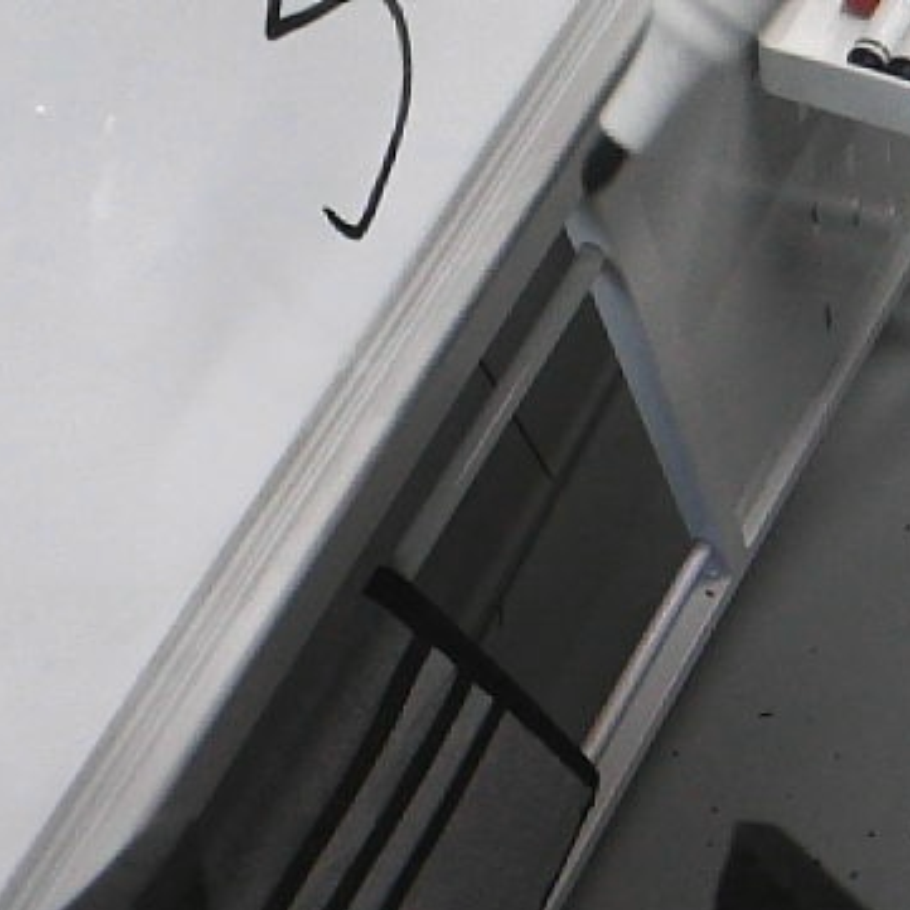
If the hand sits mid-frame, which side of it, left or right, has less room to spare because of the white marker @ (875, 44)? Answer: right
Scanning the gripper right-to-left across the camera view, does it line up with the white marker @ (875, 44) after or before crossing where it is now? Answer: before
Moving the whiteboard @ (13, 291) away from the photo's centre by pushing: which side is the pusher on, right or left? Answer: right
